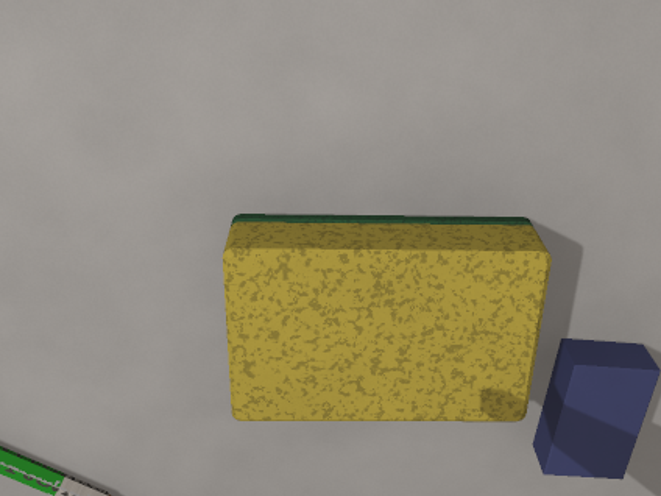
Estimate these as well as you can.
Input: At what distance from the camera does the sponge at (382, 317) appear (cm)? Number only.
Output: 24.5
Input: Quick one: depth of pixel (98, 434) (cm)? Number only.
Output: 30.3
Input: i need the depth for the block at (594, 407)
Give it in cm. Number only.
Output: 27.5
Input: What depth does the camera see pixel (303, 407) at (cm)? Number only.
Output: 26.0
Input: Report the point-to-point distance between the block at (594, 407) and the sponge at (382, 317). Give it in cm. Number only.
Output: 9.4
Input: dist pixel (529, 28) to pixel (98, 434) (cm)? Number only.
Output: 22.1
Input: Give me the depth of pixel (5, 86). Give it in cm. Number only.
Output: 24.2
